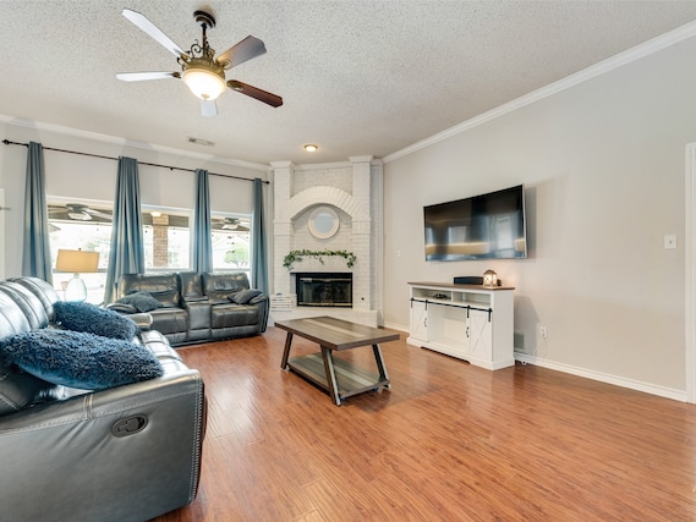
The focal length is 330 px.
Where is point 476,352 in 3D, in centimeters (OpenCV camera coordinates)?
(139, 99, 353)

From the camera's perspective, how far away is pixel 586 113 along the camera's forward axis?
3.13 meters

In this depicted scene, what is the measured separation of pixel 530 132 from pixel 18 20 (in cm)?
463

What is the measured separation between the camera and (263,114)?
395 centimetres

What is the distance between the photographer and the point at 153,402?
1.28 metres

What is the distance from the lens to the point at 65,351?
1.20m

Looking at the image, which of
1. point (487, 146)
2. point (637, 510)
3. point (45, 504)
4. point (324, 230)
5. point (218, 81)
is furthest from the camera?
point (324, 230)

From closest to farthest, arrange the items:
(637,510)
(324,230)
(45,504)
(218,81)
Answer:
(45,504) → (637,510) → (218,81) → (324,230)

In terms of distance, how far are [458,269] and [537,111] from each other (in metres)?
2.02

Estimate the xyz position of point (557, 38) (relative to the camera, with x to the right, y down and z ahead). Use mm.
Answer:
(1696, -1807, 2650)

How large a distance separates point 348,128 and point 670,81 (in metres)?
3.16

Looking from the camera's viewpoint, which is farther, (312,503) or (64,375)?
(312,503)

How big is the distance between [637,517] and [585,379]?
1.94 m

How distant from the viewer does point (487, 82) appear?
329cm

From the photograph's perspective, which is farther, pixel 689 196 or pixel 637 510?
pixel 689 196

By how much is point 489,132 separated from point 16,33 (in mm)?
4591

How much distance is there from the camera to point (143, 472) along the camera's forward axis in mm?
1273

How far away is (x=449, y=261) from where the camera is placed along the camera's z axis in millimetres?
4427

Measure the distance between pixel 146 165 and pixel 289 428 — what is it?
4.77 m

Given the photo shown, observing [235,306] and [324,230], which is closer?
[235,306]

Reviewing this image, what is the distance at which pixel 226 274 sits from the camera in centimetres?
532

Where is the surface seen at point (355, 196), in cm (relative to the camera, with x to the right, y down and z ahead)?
(12, -113, 565)

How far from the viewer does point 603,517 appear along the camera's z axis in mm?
1407
